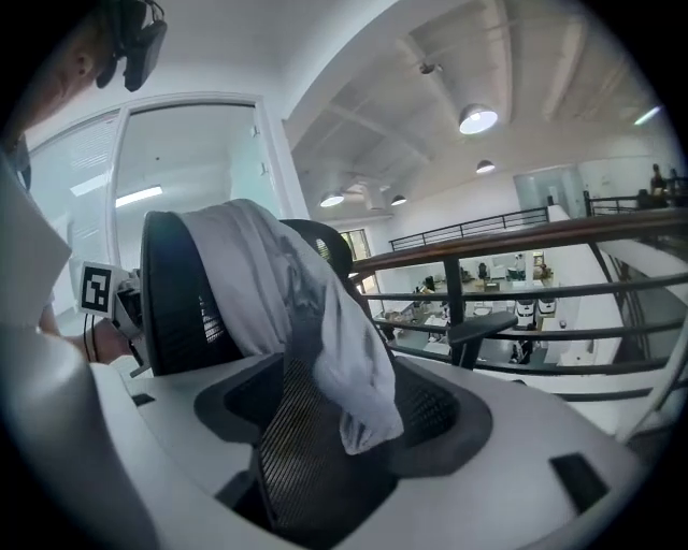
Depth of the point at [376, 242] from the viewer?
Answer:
6.287 m
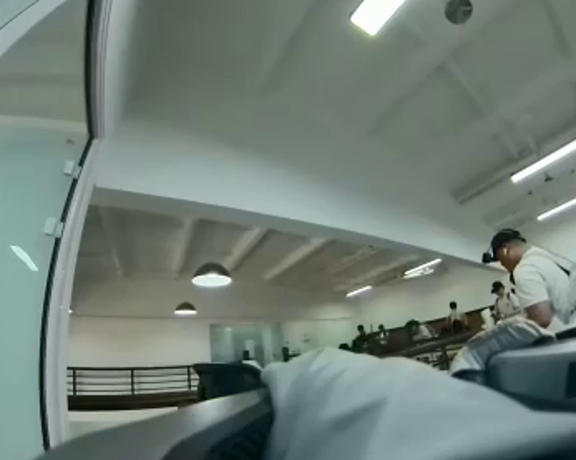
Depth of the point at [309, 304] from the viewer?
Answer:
7.732 m
